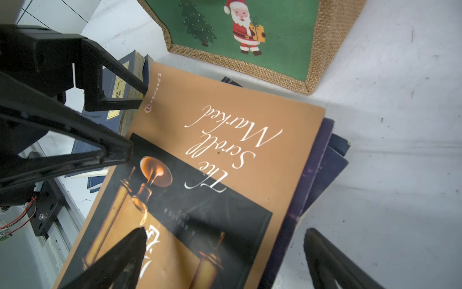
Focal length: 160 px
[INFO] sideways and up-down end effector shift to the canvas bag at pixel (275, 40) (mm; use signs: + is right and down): 50, -102
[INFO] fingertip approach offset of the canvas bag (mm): 127
